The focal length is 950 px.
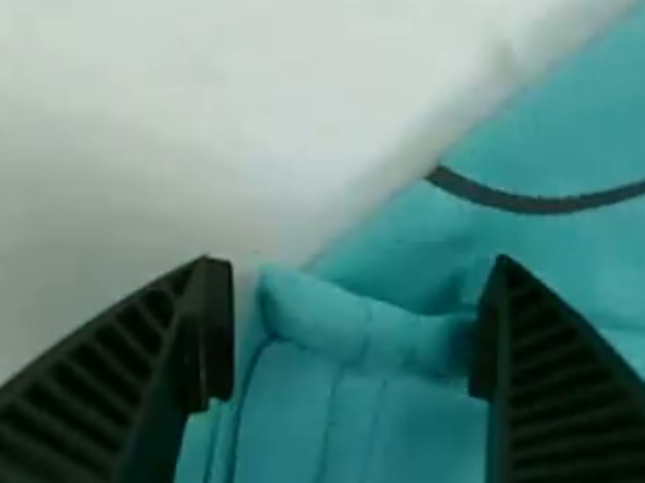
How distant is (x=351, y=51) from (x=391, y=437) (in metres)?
0.057

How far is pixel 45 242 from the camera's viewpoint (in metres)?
0.139

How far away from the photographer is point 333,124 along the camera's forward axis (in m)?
0.133

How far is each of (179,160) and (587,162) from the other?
57mm

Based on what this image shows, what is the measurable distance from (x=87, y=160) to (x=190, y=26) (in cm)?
2.5

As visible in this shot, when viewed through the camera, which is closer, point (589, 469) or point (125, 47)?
point (589, 469)

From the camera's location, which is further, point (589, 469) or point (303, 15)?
point (303, 15)

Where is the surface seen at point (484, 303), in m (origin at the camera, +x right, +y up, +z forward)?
(0.021, -0.008, 0.125)

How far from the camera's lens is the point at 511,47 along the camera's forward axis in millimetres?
129

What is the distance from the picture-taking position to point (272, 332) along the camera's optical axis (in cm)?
14.0

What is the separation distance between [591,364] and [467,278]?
32 millimetres

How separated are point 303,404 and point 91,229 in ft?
0.132

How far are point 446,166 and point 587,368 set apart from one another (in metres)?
0.036

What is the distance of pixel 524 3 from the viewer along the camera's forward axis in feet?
0.414

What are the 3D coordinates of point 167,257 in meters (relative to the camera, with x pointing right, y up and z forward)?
(-0.023, -0.002, 0.142)

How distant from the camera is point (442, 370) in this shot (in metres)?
0.140

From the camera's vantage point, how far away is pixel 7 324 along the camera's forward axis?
0.479 feet

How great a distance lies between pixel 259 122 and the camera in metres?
0.133

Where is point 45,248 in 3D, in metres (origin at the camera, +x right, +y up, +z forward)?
(-0.041, -0.001, 0.140)

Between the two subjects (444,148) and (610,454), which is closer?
(610,454)

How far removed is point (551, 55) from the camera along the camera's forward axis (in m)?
0.130
